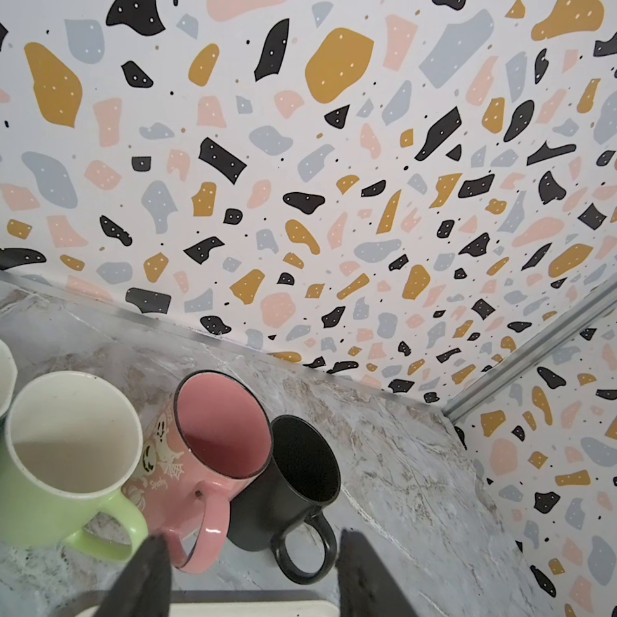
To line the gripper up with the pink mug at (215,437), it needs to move 3.3 centimetres to the left.
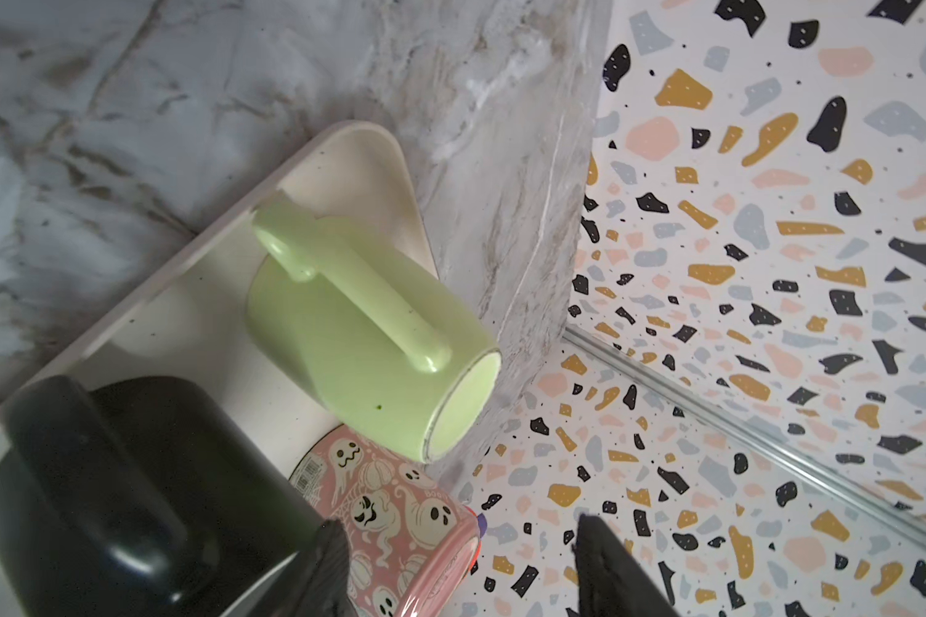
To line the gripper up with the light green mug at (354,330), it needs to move 4.3 centimetres to the left.
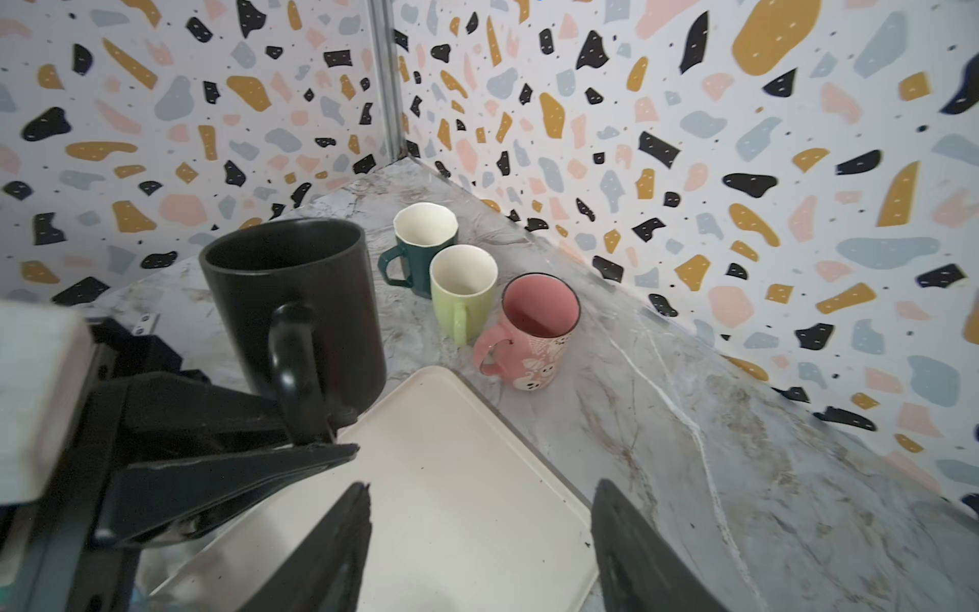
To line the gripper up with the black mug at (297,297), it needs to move 8.5 centimetres to the left.
